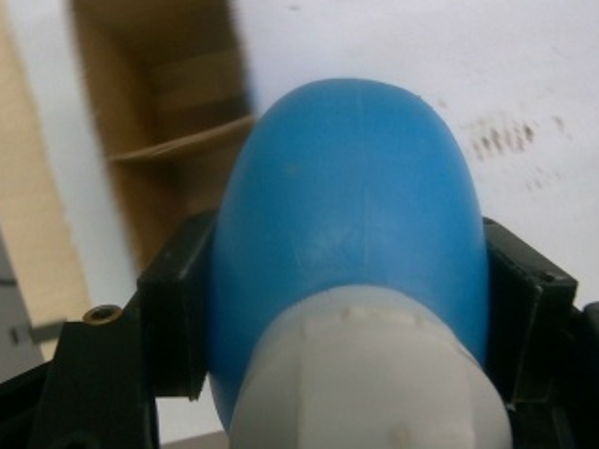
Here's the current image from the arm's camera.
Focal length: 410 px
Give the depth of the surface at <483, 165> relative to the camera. Estimated at 0.420 metres.
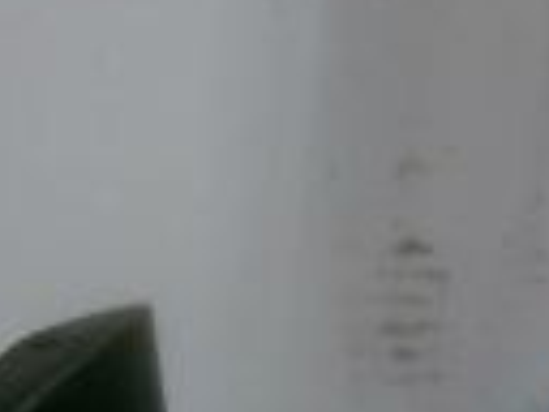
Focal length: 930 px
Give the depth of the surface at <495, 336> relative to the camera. Estimated at 0.377 metres.
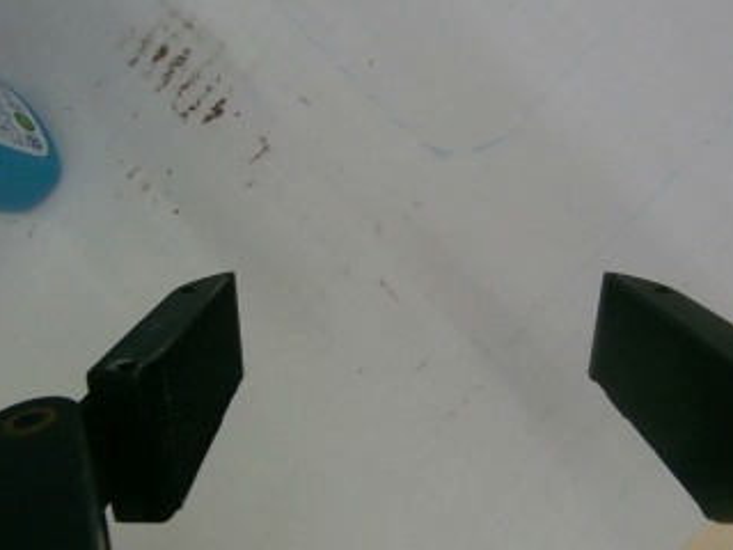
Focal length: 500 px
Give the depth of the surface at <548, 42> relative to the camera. Estimated at 0.243 metres.
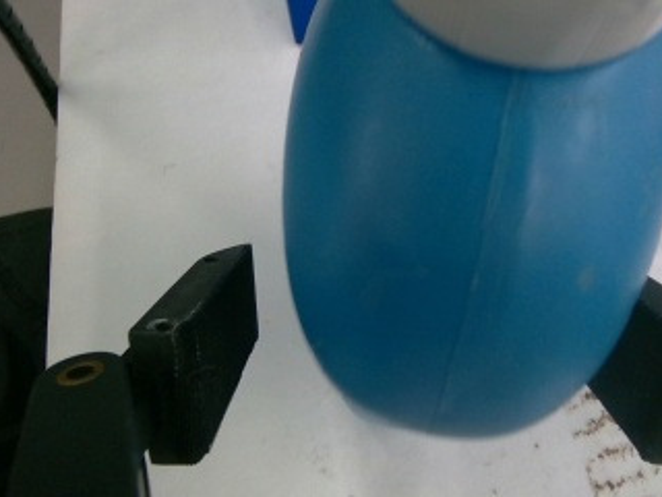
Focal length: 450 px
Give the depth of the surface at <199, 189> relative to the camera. Estimated at 0.240 metres.
